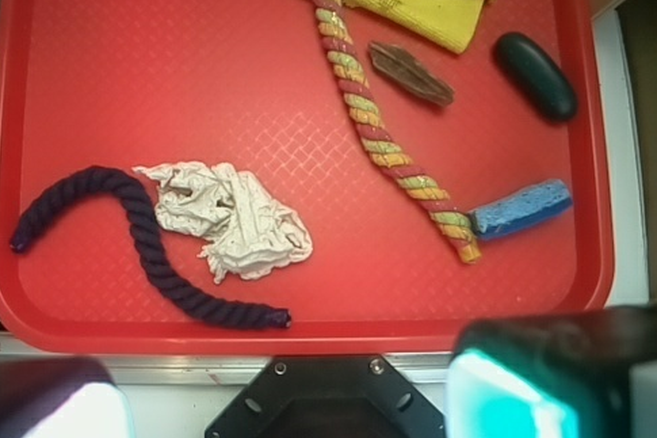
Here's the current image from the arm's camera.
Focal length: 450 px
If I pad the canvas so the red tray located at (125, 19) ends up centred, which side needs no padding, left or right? Right.
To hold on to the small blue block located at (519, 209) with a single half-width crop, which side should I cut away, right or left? Left.
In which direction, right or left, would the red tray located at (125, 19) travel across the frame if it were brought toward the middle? Right.
